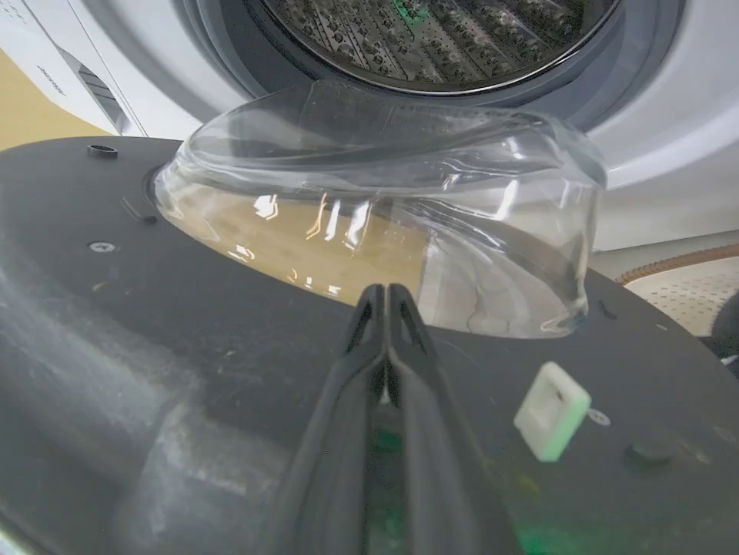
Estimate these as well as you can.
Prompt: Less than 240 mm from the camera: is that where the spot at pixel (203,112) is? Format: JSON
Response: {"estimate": false}

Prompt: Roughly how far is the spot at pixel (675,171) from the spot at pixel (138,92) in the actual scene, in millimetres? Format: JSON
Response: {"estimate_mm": 489}

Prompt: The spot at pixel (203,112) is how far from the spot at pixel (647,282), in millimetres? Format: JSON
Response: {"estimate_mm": 516}

